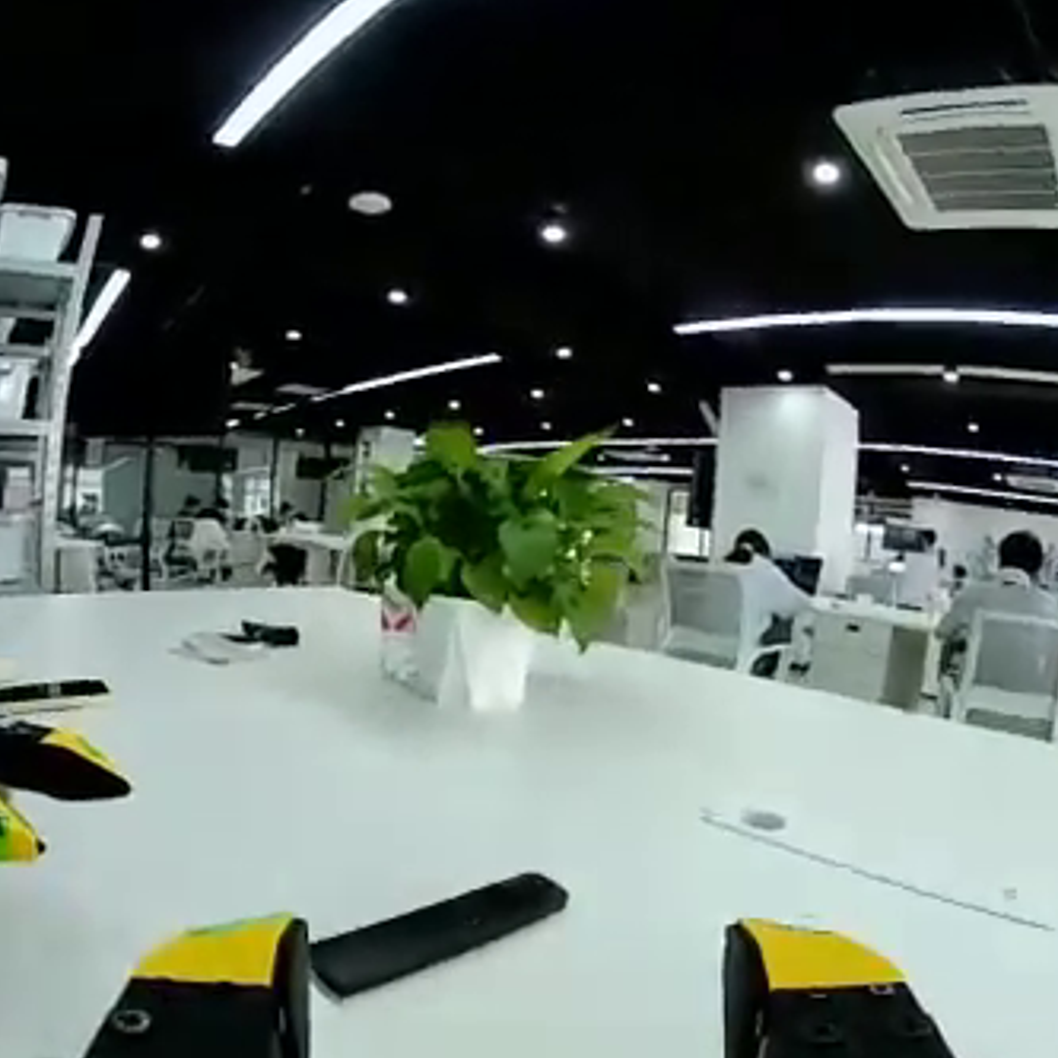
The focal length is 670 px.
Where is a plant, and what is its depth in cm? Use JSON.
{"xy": [525, 535], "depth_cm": 66.6}
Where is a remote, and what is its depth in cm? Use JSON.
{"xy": [376, 954], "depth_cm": 28.6}
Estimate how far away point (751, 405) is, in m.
5.415
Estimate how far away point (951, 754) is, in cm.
69.3
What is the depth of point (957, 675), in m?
2.176
